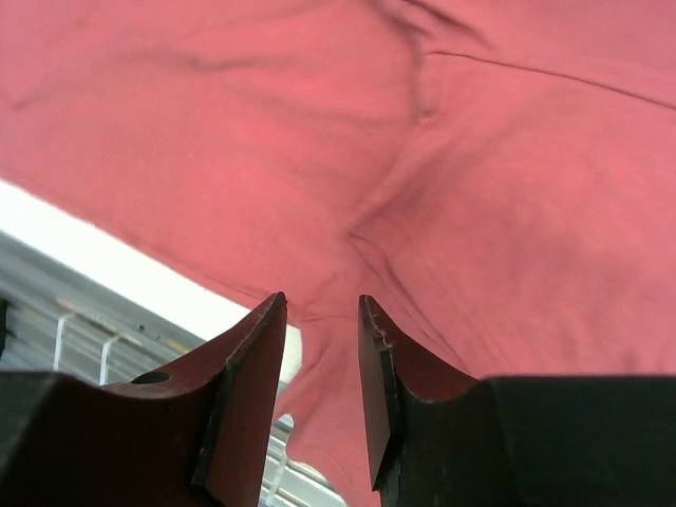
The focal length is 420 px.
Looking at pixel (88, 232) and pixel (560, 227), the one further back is pixel (88, 232).
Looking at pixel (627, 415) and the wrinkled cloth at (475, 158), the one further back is the wrinkled cloth at (475, 158).
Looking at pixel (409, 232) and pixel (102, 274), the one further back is pixel (102, 274).
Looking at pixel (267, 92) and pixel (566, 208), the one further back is pixel (267, 92).
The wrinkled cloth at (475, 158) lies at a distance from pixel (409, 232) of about 5.2 centimeters.
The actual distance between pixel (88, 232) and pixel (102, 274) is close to 3.3 centimeters.
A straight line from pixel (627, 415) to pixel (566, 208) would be 19.6 centimeters long.
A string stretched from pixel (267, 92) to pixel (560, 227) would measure 17.4 centimeters.
